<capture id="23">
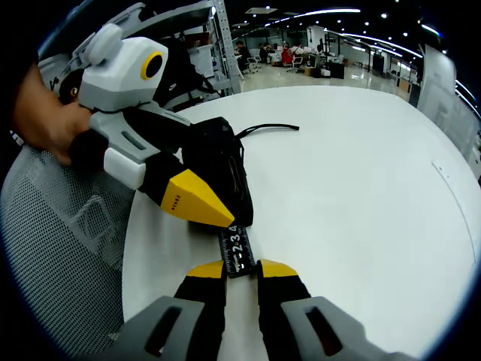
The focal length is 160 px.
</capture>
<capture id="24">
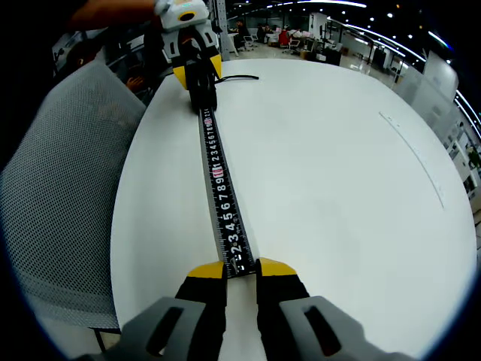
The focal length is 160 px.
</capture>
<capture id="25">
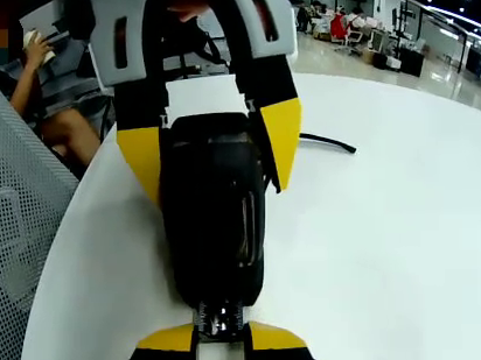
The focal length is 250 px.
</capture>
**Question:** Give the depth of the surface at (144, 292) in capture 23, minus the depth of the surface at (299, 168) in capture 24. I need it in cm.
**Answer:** -6.8 centimetres.

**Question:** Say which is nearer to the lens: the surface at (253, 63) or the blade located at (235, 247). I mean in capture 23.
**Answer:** The blade located at (235, 247).

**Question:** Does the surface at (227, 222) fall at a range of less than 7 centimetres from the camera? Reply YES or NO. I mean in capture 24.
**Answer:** NO.

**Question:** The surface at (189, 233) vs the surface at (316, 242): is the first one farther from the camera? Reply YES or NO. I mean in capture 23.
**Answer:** YES.

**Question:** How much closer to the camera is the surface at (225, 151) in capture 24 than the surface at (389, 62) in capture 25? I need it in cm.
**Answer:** 308.6 centimetres.

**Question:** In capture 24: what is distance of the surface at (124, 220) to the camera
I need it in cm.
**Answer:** 15.1 centimetres.

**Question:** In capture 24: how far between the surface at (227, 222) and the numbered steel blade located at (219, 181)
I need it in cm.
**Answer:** 4.6 centimetres.

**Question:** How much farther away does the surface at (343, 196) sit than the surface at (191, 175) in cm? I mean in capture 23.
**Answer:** 5.2 centimetres.

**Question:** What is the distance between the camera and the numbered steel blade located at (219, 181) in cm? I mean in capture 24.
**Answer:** 16.1 centimetres.

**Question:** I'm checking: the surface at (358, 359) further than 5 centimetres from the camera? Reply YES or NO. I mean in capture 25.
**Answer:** YES.

